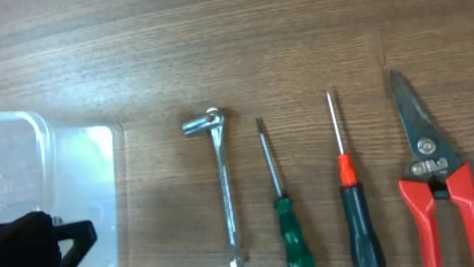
[request] Would tapping the container seen at [23, 164] from the left move it closer to the middle of the image?
[reply] Yes.
[request] Between the container seen at [23, 164] and the image centre, which has the smaller pixel x-coordinate, the object or the centre?
[reply] The object.
